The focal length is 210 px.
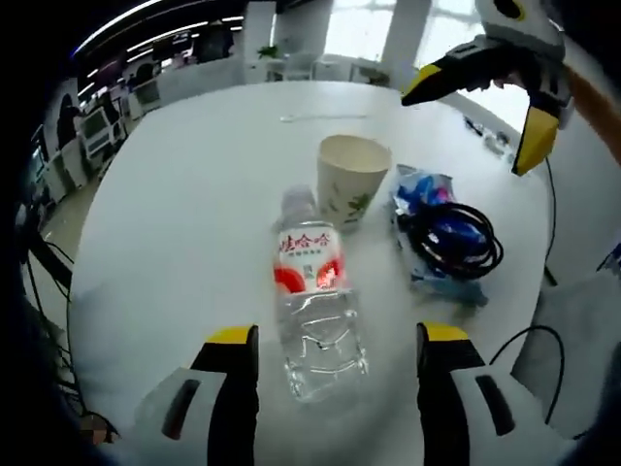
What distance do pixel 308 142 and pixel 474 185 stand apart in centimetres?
35.8

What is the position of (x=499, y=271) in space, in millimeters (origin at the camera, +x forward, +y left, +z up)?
(220, -241, -45)

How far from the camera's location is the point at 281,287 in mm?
117

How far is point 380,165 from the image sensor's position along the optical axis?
0.618 feet

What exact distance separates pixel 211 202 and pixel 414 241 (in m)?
0.237

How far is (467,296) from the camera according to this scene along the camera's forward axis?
172 mm

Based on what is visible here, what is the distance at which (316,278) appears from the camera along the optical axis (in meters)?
0.119

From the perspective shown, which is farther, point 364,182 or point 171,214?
point 171,214

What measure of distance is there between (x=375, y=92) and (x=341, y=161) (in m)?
0.891

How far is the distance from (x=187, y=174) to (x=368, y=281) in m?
0.289

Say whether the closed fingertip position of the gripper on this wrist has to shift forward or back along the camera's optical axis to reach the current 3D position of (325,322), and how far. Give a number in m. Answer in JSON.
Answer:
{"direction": "back", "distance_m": 0.019}

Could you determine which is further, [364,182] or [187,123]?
[187,123]

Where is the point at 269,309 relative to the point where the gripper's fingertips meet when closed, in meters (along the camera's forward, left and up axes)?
(0.031, 0.047, -0.006)

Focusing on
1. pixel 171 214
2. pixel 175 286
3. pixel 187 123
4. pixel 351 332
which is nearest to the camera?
pixel 351 332

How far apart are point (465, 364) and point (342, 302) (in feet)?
0.244

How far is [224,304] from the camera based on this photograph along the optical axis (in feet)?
0.490

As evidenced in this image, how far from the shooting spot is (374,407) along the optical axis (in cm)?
11.6

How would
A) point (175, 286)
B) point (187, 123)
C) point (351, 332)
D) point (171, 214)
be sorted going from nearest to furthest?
point (351, 332) → point (175, 286) → point (171, 214) → point (187, 123)

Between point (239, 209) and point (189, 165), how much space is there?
15.4cm

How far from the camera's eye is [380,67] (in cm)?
209.1

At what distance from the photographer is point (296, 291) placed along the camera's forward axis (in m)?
0.113

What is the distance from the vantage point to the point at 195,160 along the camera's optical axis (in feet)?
0.872

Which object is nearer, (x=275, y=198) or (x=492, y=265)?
(x=492, y=265)

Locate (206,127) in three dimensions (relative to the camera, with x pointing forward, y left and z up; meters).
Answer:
(0.350, 0.280, 0.251)

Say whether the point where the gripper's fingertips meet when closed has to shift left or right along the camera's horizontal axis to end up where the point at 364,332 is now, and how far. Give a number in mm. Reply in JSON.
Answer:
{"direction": "right", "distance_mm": 30}

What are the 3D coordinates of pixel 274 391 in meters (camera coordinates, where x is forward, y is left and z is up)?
(0.115, 0.041, -0.110)

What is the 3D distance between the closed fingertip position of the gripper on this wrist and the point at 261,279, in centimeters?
7.5
